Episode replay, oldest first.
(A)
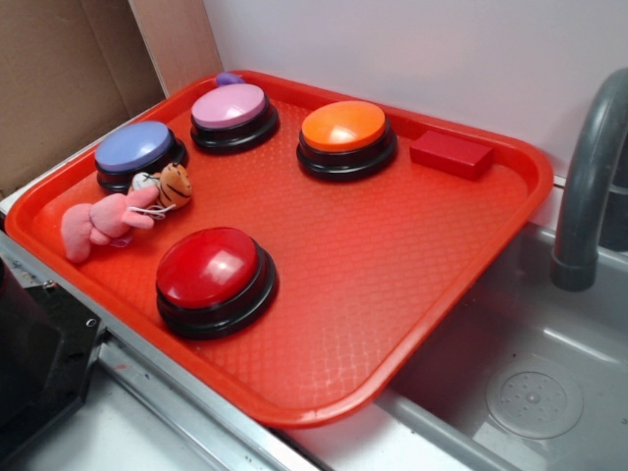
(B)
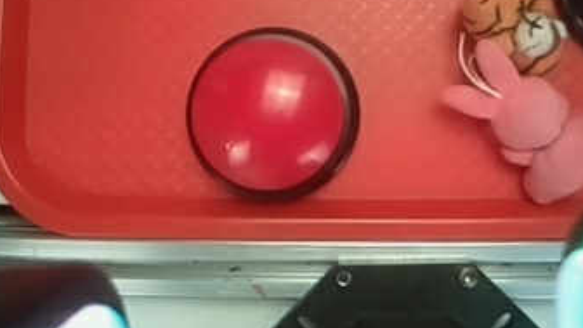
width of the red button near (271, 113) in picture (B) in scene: 80 millimeters.
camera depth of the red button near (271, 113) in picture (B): 261 millimeters.
